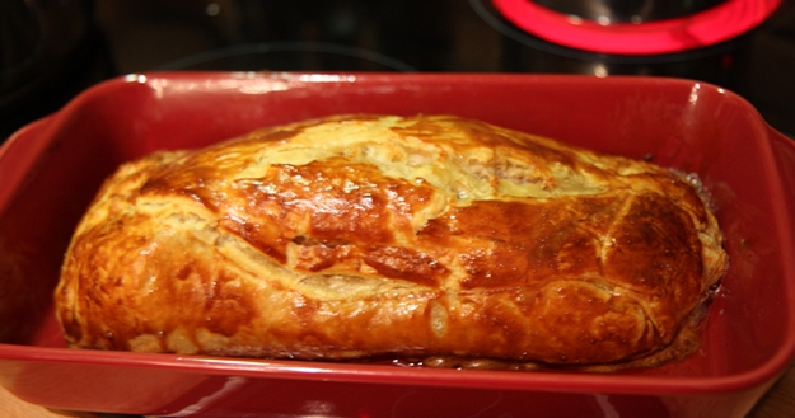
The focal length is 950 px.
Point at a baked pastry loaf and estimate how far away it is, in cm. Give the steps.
Location: (391, 248)
Endpoints: (70, 248), (721, 248)
Size in pixels = 721 - 70 = 651 px
True size ≈ 27.5 cm
Depth = focal length · true size / size in pixels = 950 · 27.5 / 651 = 40.1 cm
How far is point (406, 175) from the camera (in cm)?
41.1
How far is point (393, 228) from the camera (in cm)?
39.4
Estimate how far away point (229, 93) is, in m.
0.48
